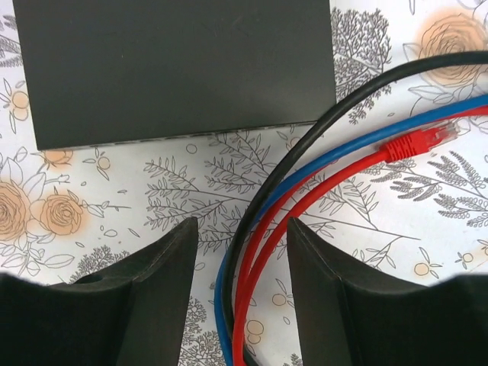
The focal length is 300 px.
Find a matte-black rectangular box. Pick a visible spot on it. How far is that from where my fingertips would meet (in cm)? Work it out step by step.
Where the fingertips would meet: at (241, 224), depth: about 14.9 cm
Matte-black rectangular box: at (120, 70), depth: about 15.1 cm
Ahead = object depth - fingertip depth = 15.1 - 14.9 = 0.2 cm
Right of the fingertips: about -6.1 cm
Down from the fingertips: about -7.8 cm
Total distance = sqrt(ahead^2 + right^2 + down^2) = sqrt(0.2^2 + (-6.1)^2 + (-7.8)^2) = 9.9 cm
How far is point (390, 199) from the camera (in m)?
0.176
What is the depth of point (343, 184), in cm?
17.7
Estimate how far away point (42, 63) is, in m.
0.153
